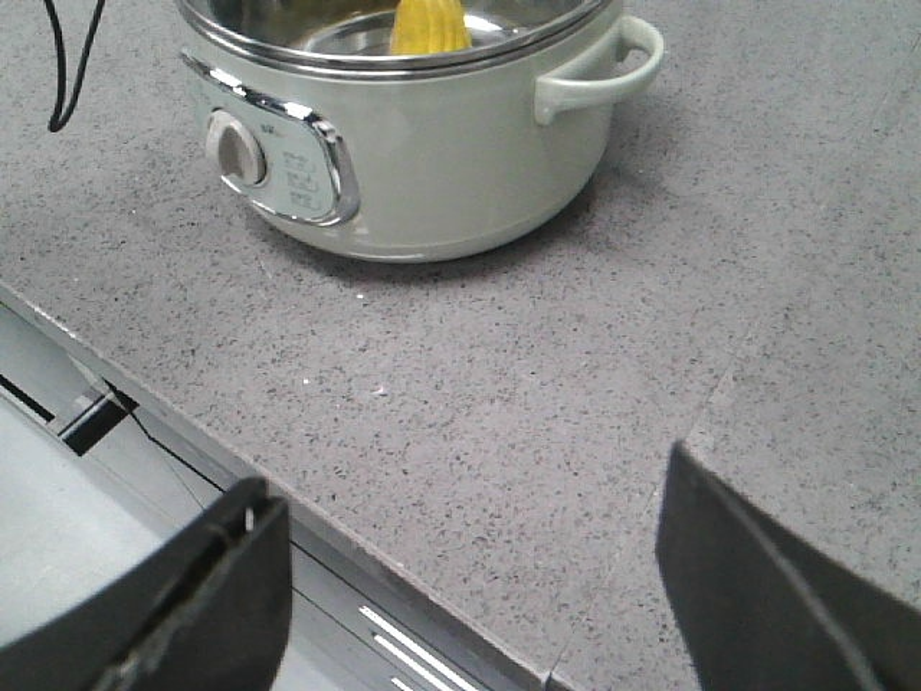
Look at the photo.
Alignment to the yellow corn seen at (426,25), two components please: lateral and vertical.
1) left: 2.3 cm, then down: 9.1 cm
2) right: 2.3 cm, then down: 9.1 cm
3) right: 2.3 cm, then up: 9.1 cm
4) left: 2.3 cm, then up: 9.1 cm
4
